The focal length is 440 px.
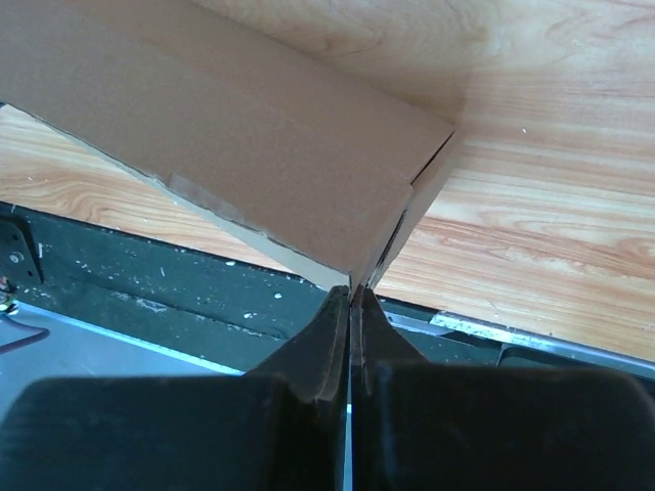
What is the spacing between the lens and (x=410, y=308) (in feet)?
0.998

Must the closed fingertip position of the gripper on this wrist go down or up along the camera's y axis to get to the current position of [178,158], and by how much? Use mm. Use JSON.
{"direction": "up", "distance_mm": 46}

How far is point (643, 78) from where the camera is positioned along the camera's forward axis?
0.191 meters

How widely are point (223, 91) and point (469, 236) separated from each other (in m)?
0.166

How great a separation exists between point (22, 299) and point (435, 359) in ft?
1.380

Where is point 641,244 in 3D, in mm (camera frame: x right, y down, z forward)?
(170, 0, 228)

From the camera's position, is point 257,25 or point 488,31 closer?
point 488,31

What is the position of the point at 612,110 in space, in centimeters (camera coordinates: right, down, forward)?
(13.7, -6.5, 20.2)

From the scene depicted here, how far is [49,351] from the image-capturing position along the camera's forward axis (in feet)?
1.659

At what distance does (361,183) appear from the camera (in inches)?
5.75

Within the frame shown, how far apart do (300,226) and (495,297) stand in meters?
0.186

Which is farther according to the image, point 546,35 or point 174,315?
point 174,315

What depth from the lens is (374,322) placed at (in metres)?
0.106

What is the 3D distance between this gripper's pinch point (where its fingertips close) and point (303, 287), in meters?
0.180

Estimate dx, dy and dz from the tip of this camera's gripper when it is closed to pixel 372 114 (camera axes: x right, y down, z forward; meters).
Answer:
(0.018, -0.076, 0.046)

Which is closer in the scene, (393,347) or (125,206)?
(393,347)

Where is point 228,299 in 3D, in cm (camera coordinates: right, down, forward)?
(-8.0, 4.4, 36.2)

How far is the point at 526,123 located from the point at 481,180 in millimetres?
38

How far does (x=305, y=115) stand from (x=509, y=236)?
150 mm

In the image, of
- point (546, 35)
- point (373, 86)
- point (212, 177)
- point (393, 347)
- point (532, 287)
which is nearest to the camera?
point (393, 347)

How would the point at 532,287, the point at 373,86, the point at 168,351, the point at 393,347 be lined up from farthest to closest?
1. the point at 168,351
2. the point at 532,287
3. the point at 373,86
4. the point at 393,347

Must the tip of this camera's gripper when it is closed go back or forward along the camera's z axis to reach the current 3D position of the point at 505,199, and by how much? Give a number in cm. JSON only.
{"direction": "forward", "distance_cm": 9.3}

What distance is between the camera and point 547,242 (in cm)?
24.6

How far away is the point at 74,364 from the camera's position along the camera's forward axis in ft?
1.648

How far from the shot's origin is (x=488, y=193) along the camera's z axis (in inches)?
9.59

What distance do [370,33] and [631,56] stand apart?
0.401ft

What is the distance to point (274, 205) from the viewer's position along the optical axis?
0.140 metres
